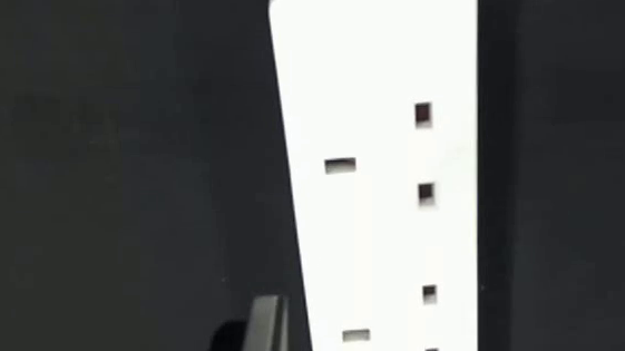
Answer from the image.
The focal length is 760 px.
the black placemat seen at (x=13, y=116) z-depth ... 8.6 inches
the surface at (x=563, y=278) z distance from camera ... 9.6 inches
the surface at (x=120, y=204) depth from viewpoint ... 9.1 inches
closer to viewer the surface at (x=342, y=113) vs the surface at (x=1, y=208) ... the surface at (x=342, y=113)
